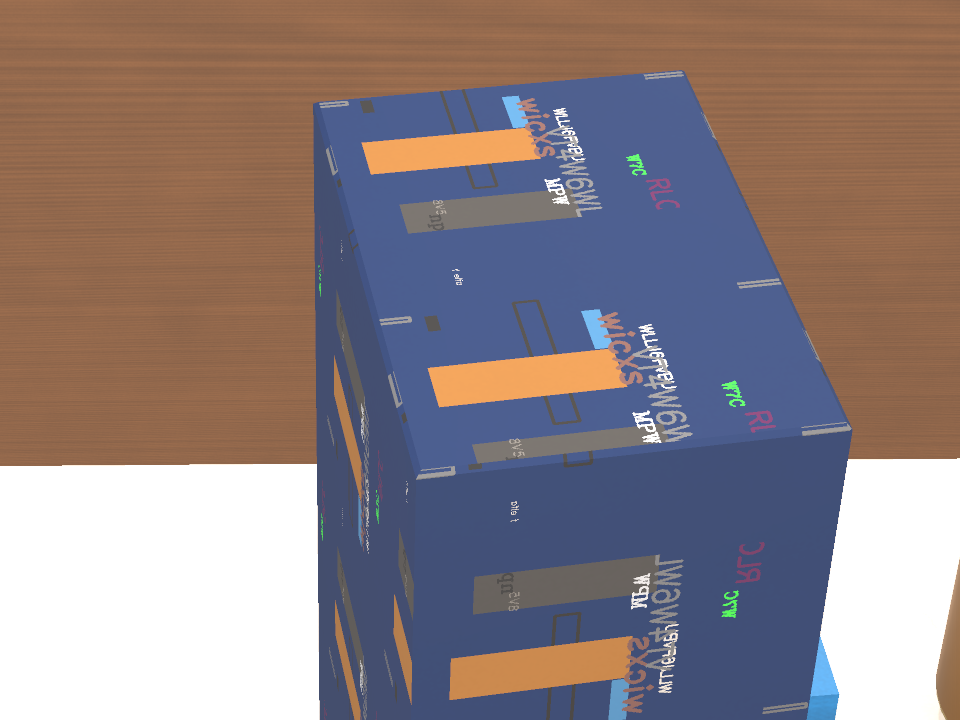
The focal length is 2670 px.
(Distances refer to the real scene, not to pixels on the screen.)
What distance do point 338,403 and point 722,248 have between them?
0.072m

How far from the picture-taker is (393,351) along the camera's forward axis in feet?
1.225

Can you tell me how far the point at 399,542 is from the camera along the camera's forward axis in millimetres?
376

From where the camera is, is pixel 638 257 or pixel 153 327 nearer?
pixel 638 257

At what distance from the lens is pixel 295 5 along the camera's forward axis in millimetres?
923

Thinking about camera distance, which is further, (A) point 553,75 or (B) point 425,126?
(A) point 553,75

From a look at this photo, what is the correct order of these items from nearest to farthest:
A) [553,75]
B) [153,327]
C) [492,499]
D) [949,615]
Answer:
[492,499], [949,615], [553,75], [153,327]

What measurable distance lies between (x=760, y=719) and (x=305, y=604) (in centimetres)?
20.2

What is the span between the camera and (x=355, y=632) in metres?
0.439

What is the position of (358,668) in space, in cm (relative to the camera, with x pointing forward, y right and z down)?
(44.0, -2.0, 5.1)

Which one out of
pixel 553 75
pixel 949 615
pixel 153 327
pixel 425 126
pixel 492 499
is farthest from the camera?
pixel 153 327

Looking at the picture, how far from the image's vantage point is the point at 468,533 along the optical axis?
0.363 m

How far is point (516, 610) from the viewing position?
1.227ft

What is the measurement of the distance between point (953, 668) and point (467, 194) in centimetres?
19.9

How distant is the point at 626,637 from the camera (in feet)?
1.254

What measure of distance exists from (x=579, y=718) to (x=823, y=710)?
152mm

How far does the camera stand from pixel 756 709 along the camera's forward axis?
1.305 ft

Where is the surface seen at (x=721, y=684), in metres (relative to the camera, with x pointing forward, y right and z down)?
(0.393, 0.035, 0.048)

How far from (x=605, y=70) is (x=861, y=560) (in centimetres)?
37.7

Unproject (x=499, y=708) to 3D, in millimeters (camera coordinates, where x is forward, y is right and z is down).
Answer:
(386, 3, 50)

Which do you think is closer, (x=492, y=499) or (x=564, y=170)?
(x=492, y=499)

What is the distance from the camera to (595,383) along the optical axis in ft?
1.212
